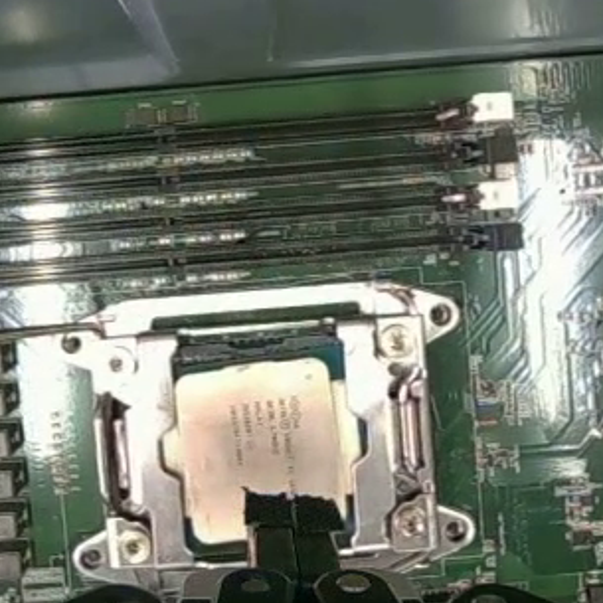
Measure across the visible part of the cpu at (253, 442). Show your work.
Real span: about 4.6 cm
Endpoints: (174, 472), (347, 408)
Span in the image = sqrt((347 - 174)^2 + (472 - 408)^2) = 184 px
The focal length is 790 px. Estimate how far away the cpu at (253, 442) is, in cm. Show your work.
Distance = focal length * real span / span in the image = 790 * 4.6 / 184 = 19.7 cm
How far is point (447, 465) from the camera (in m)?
0.203
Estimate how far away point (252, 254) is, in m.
0.201
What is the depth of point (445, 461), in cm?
20.3
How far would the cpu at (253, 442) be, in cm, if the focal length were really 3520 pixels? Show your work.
Distance = focal length * real span / span in the image = 3520 * 4.6 / 184 = 88.0 cm
